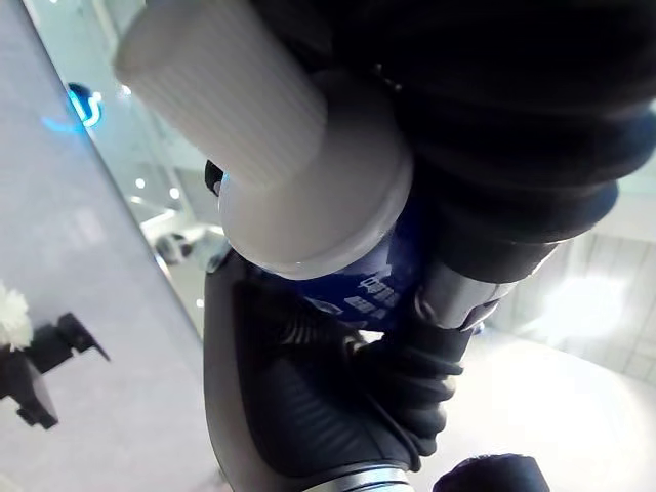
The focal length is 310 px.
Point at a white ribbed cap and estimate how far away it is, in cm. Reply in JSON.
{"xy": [201, 60], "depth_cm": 5.2}
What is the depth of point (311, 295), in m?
0.090
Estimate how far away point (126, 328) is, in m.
0.417
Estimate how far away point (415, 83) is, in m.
0.058
